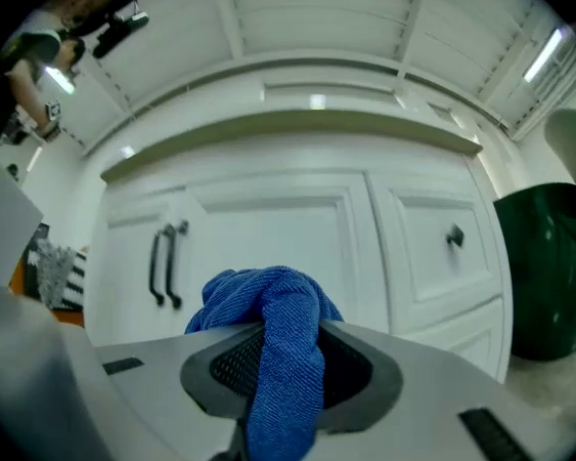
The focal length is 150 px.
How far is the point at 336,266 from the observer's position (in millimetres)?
175

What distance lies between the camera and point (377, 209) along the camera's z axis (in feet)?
0.627

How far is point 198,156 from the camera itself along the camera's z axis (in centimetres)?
25.0

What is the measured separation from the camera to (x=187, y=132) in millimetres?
232

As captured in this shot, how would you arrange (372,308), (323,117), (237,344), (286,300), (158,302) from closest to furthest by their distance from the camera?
(237,344) → (286,300) → (372,308) → (158,302) → (323,117)

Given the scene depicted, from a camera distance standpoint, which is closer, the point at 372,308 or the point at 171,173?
the point at 372,308

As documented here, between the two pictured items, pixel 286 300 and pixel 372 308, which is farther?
pixel 372 308

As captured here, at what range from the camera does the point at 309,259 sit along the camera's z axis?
0.592ft

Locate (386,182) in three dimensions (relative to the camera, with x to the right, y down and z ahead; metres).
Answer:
(0.147, -0.074, 0.203)

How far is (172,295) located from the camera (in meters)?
0.164

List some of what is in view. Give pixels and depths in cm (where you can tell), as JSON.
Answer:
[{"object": "cabinet door", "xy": [273, 231], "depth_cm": 19.6}, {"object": "dark green bin", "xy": [550, 273]}, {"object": "blue cloth", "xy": [273, 353], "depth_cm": 7.1}]

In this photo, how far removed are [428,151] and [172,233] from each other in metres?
0.464

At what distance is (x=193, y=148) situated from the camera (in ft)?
0.850

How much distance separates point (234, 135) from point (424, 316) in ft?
1.332

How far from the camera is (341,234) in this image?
0.186 metres

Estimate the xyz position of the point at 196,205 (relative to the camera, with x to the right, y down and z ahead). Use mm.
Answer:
(-140, -40, 218)

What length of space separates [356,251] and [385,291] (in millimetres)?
61

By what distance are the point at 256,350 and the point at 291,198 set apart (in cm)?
17.6
